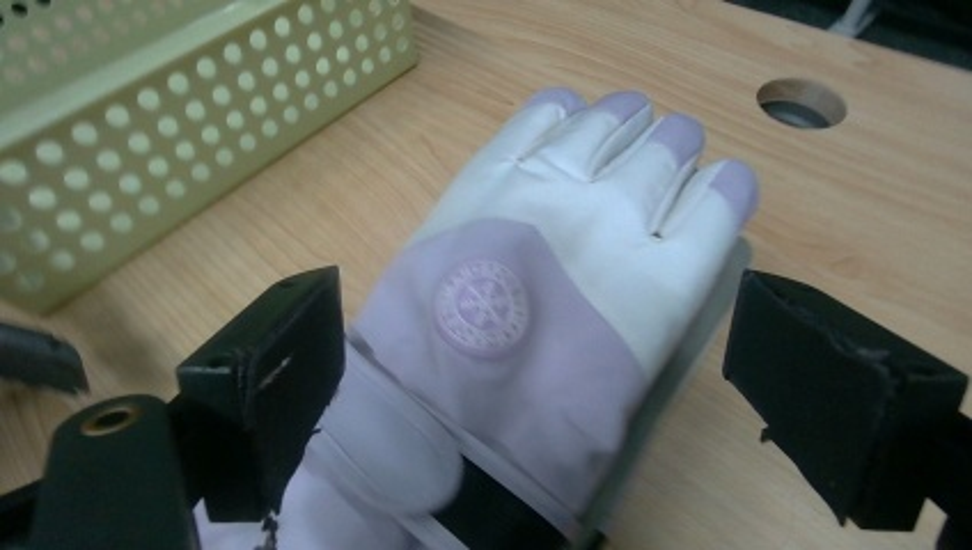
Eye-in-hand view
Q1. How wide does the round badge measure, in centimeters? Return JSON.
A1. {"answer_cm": 2.7}

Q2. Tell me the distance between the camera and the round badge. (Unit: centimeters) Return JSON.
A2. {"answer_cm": 14.5}

